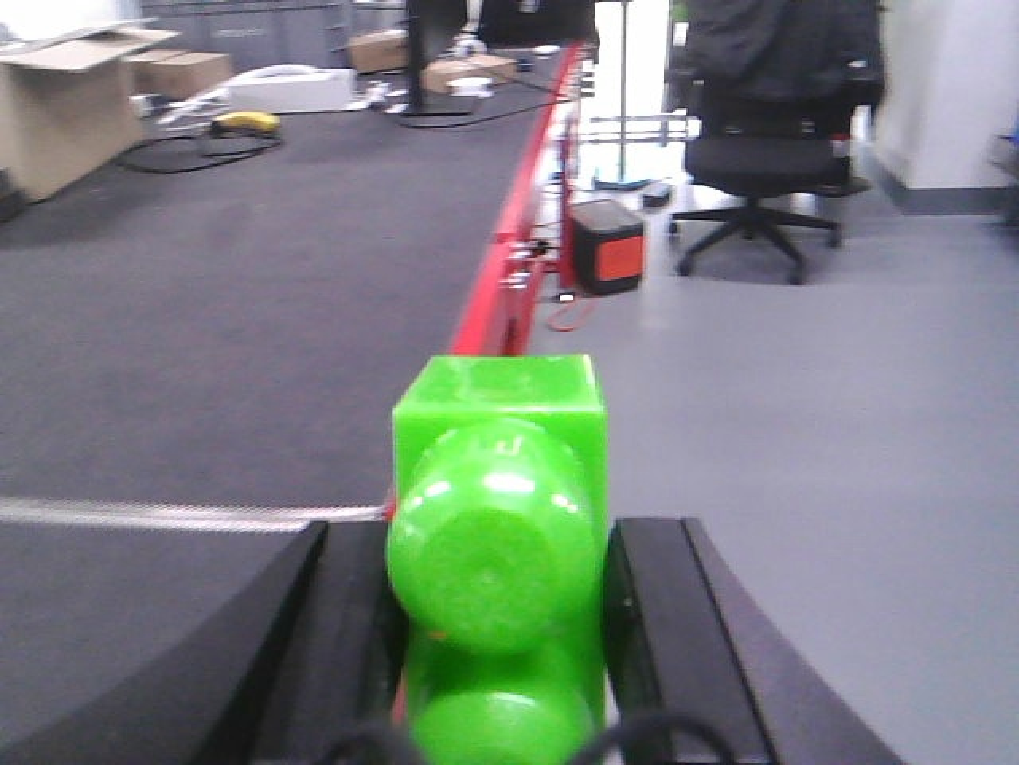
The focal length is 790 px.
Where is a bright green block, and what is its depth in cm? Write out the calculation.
Location: (497, 537)
Edges: (389, 561), (602, 561)
Size in the image = 602 − 389 = 213 px
Physical size ≈ 2.8 cm
Depth = focal length × physical size ÷ size in the image = 790 × 2.8 ÷ 213 = 10.4 cm
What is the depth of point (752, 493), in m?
1.840
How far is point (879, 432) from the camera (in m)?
2.002
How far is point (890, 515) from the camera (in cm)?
174.8
